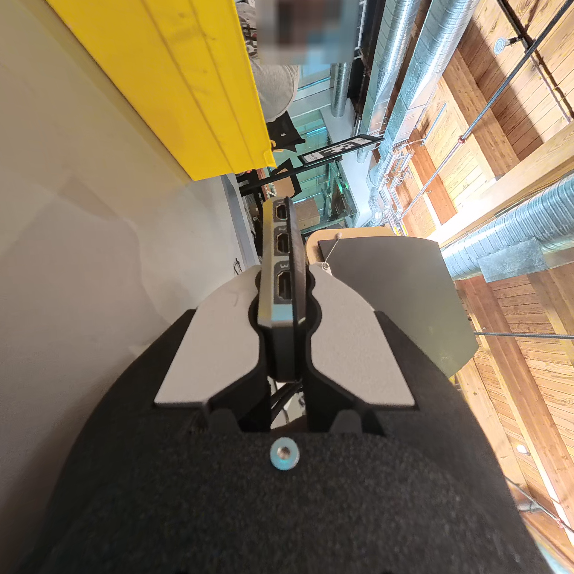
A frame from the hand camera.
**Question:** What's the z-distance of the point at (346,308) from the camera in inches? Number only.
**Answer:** 3.8

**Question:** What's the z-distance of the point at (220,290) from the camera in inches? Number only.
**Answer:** 4.1

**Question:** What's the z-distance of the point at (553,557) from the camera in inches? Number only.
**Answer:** 119.8

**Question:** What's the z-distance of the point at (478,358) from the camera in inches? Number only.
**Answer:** 177.8

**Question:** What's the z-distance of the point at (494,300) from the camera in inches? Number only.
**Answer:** 142.9

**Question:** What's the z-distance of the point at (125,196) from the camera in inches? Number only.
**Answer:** 6.1

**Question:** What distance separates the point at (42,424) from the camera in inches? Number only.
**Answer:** 3.0

